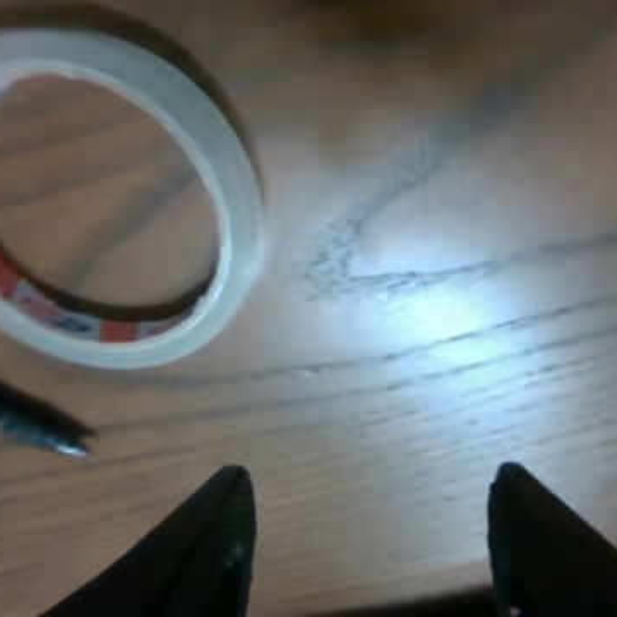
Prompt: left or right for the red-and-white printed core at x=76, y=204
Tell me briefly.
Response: I'd say left.

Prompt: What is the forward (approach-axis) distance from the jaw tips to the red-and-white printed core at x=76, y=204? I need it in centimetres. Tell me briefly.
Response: Around 8.3 cm forward.

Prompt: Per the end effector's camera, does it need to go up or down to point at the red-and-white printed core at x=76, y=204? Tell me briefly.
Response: Up.

